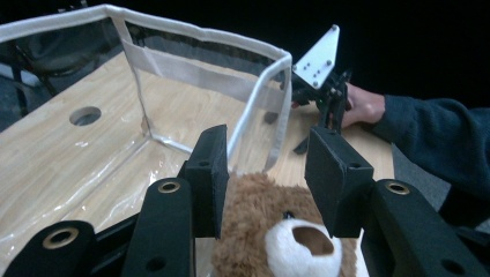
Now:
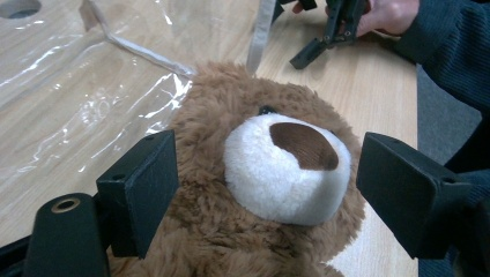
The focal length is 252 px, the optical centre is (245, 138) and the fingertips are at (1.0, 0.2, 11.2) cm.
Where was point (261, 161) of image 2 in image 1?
[289, 252]
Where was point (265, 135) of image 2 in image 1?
[290, 236]
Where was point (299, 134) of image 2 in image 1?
[310, 235]
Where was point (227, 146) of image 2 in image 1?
[267, 241]
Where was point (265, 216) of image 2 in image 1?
out of view
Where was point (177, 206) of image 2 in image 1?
out of view
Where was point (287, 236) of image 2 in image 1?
out of view
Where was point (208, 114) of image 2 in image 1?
[252, 218]
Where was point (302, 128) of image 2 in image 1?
[311, 230]
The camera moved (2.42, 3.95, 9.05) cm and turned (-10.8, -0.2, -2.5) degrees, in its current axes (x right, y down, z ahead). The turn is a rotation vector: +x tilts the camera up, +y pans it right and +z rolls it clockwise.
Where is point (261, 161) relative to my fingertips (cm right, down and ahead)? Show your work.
Match in image 1: (289, 252)
Lens distortion: small
Without the rotation = (289, 252) rotated by (10.8, 0.2, 2.5) degrees = (283, 200)
Parallax in y = 200 − 161 = 39 px
Pixels from centre = 200 − 138 = 62 px
Depth = (focal length × move down − pixels from centre × move ahead) / parallax = (252 × 3.95 − 62 × 9.05) / 39 = (995.4 − 561.1) / 39 = 434.3 / 39 = 11.1 cm
Right of the camera = (x − centre x) × depth / focal length = (261 − 245) × 11.1 / 252 = 0.7 cm
Down from the camera = (y − centre y) × depth / focal length = (161 − 138) × 11.1 / 252 = 1.0 cm
From the fingertips = (right, down, depth) − fingertips = (0.7, 1.0, 11.1) − (1.0, 0.2, 11.2) = (-0.3, 0.8, -0.1) cm
Between the fingers? yes
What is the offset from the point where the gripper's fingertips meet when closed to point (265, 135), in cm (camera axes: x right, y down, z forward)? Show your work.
Match in image 1: (290, 236)
Lens distortion: small
Without the rotation = (290, 236) rotated by (10.8, 0.2, 2.5) degrees = (285, 186)
Parallax in y = 186 − 135 = 51 px
Pixels from centre = 186 − 138 = 48 px
Depth = (focal length × move down − pixels from centre × move ahead) / parallax = (252 × 3.95 − 48 × 9.05) / 51 = (995.4 − 434.4) / 51 = 561 / 51 = 11.0 cm
Right of the camera = (x − centre x) × depth / focal length = (265 − 245) × 11.0 / 252 = 0.9 cm
Down from the camera = (y − centre y) × depth / focal length = (135 − 138) × 11.0 / 252 = -0.1 cm
From the fingertips = (right, down, depth) − fingertips = (0.9, -0.1, 11.0) − (1.0, 0.2, 11.2) = (-0.1, -0.3, -0.2) cm
Between the fingers? yes
